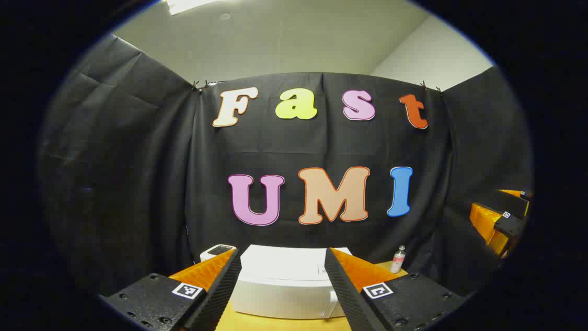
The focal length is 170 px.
d(the surface at [275, 101], the microwave at pixel [284, 287]) ... 98.5 centimetres
estimated depth of the surface at [216, 83] ... 102.9 centimetres
measured depth of the microwave at pixel [284, 287] ... 32.2 centimetres
far object the surface at [327, 55] vs the surface at [362, 257] ... The surface at [327, 55]
Euclidean the surface at [216, 83]–the surface at [266, 133] ... 69.6 centimetres
the surface at [275, 101] observed depth ... 91.2 centimetres
